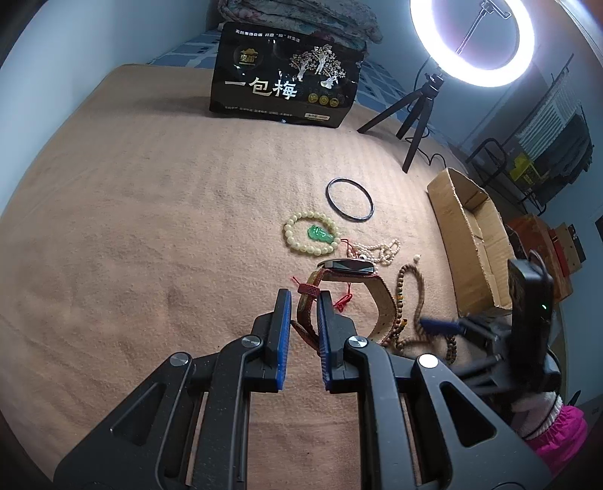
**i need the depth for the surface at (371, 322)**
approx. 22.2 centimetres

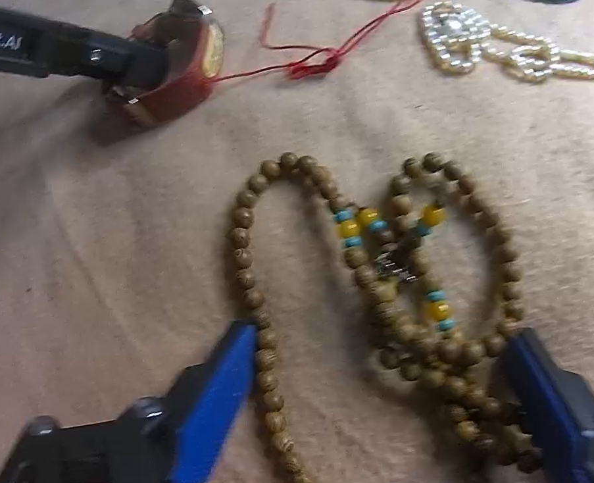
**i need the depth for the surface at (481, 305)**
approx. 11.6 centimetres

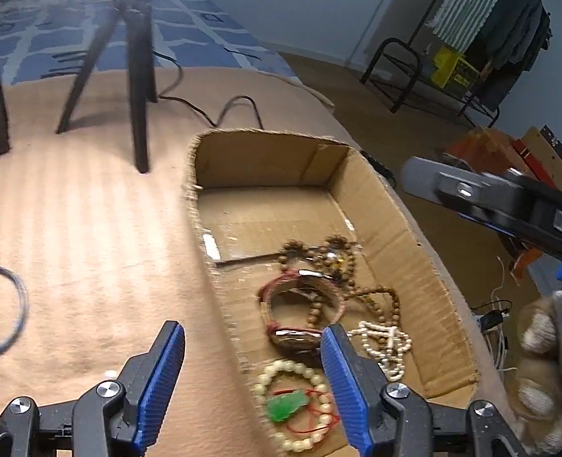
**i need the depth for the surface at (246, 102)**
approx. 42.0 centimetres

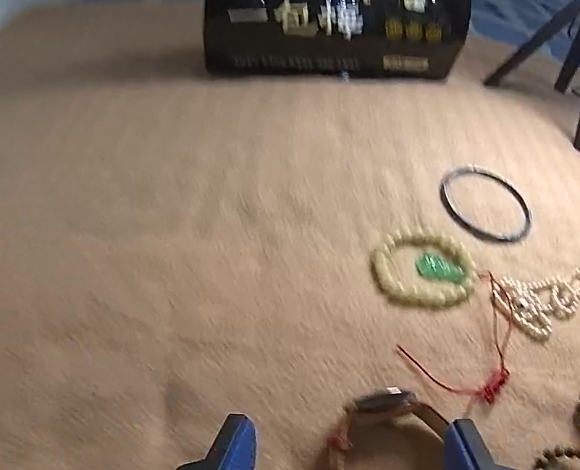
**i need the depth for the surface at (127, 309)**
approx. 22.0 centimetres

